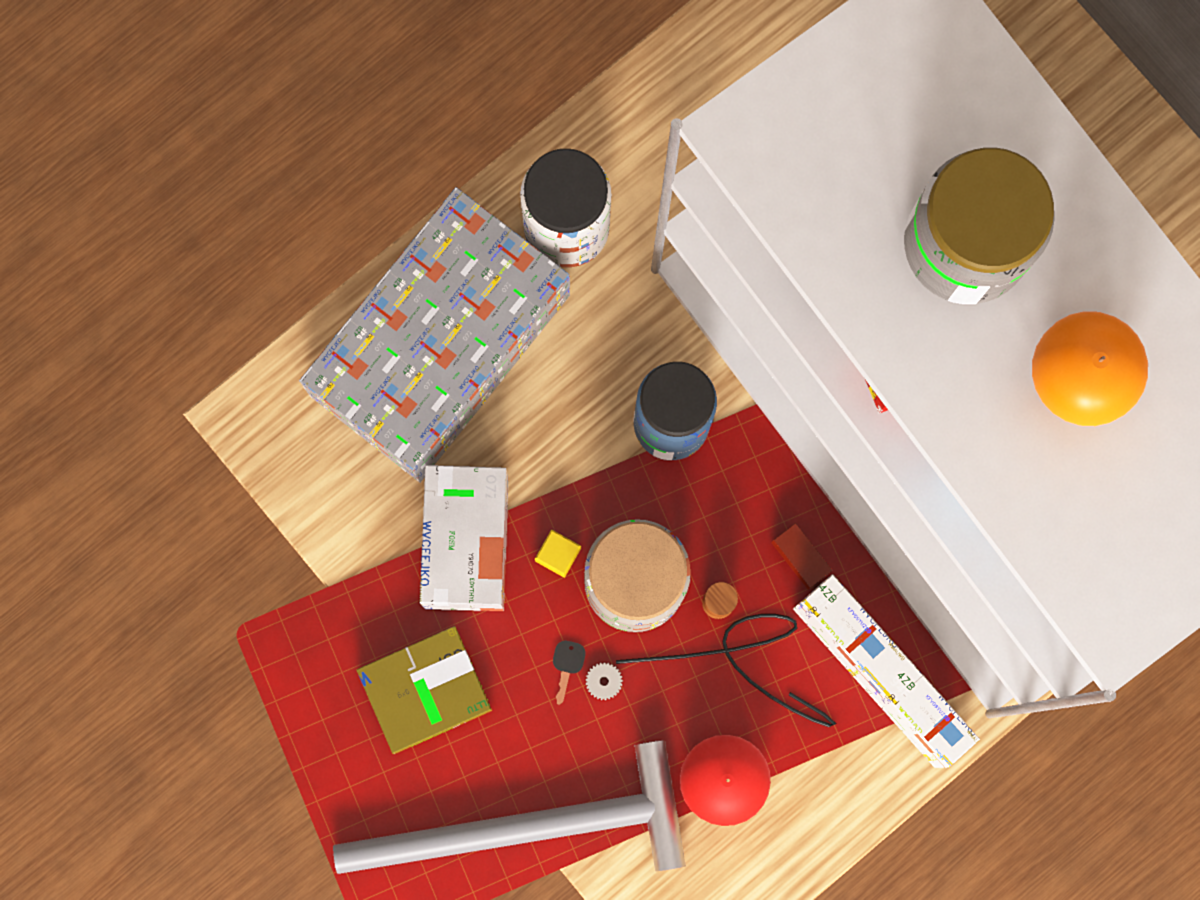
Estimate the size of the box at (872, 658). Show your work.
Real span ≈ 18.6 cm
Opposite edges: (813, 592), (960, 756)
Apparent span = √((960 - 813)² + (756 - 592)²) = 220 px
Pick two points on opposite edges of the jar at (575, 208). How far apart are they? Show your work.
Real span ≈ 7.4 cm
Opposite edges: (522, 208), (610, 208)
Apparent span = 610 - 522 = 88 px
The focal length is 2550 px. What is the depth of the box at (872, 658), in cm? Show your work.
Depth = focal length · real span / apparent span = 2550 · 18.6 / 220 = 215.6 cm
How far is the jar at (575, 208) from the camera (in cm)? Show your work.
Depth = focal length · real span / apparent span = 2550 · 7.4 / 88 = 214.4 cm
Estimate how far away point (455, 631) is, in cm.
222.0
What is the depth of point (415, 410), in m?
2.174
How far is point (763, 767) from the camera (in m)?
2.178
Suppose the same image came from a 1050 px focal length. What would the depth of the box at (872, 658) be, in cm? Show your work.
Depth = focal length · real span / apparent span = 1050 · 18.6 / 220 = 88.8 cm
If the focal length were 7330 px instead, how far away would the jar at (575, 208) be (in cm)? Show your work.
Depth = focal length · real span / apparent span = 7330 · 7.4 / 88 = 616.4 cm
